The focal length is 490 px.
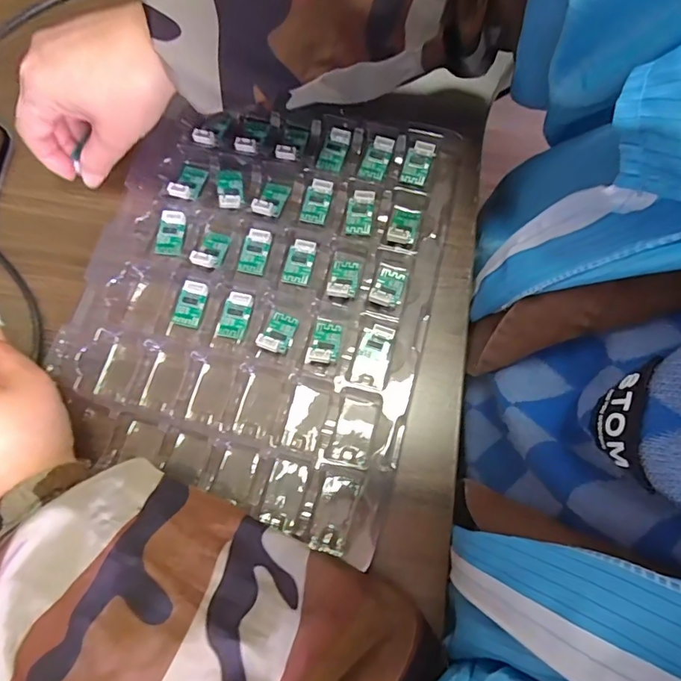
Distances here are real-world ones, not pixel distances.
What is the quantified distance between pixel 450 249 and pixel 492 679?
0.233m

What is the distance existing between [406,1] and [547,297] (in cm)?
16.8

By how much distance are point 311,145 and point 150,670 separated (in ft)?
0.987

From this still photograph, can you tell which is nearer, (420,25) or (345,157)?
(420,25)

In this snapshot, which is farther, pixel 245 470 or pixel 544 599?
pixel 245 470

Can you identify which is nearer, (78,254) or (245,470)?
(245,470)

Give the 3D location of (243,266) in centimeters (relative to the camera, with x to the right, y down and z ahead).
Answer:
(-6.3, -4.8, 31.7)

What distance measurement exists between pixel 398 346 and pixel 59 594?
0.668 ft

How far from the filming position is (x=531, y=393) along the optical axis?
0.795ft

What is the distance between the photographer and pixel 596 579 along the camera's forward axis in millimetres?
164

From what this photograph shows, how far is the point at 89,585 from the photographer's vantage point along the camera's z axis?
0.191 metres

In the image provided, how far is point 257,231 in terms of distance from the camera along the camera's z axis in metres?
0.316

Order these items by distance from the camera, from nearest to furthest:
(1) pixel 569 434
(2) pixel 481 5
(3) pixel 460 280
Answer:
(1) pixel 569 434 < (2) pixel 481 5 < (3) pixel 460 280

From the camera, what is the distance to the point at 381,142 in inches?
13.13

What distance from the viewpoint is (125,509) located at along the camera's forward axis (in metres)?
0.217

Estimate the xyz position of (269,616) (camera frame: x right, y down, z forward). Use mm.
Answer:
(-30, 117, 207)

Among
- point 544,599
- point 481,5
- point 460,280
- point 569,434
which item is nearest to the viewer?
point 544,599

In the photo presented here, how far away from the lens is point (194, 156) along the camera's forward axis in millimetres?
339

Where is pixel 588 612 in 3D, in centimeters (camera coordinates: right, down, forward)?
(8.2, 9.0, 16.1)

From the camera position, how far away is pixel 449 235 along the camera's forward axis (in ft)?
1.065

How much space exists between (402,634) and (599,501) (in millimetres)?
106

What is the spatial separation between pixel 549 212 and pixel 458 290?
0.091m

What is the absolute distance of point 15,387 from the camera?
0.790 feet
